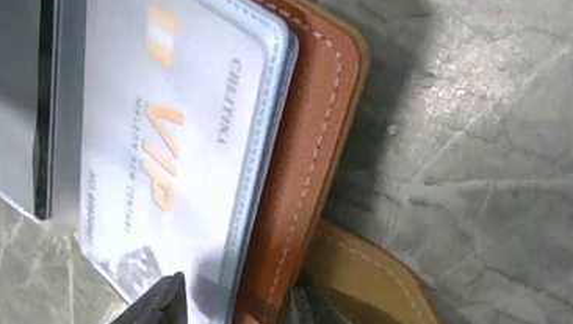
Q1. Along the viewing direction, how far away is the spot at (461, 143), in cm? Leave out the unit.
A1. 11.5

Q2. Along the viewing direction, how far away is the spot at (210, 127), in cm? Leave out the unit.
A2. 13.3

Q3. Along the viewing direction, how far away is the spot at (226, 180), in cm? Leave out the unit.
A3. 13.4

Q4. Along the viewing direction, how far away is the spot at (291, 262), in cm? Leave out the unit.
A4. 13.6

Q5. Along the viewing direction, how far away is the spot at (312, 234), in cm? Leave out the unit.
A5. 13.3

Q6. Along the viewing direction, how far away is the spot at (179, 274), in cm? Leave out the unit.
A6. 15.0

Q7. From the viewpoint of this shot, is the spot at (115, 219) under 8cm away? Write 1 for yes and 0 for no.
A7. 0

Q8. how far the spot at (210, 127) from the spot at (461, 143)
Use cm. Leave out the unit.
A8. 4.8

